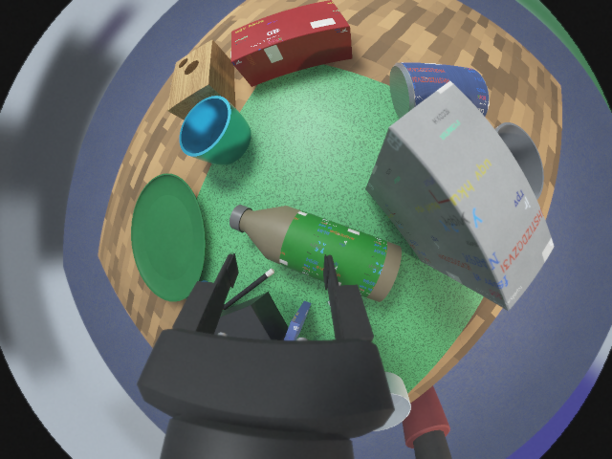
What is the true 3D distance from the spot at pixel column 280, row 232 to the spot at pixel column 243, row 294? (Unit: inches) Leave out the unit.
4.9
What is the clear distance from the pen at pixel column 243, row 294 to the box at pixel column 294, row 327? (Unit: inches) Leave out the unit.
2.0
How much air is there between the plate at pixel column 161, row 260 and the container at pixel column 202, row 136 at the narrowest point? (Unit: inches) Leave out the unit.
1.9
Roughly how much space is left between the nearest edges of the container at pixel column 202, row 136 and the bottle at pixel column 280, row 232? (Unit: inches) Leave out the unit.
2.7
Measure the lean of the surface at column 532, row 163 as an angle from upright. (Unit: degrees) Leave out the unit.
2
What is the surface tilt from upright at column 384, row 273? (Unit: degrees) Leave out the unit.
82
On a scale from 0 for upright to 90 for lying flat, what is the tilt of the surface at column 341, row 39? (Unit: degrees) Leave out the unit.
0
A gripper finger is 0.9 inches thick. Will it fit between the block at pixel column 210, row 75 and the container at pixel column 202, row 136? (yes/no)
no
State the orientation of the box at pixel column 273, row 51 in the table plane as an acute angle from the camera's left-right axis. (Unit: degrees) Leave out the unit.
11
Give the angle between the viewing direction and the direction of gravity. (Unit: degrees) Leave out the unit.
13
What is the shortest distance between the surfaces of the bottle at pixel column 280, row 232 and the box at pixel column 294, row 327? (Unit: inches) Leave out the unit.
1.7
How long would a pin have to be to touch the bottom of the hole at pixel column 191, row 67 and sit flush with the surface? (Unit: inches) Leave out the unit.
0.6
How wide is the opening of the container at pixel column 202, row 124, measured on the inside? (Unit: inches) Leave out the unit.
3.0
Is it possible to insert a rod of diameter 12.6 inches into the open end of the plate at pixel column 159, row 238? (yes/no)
no
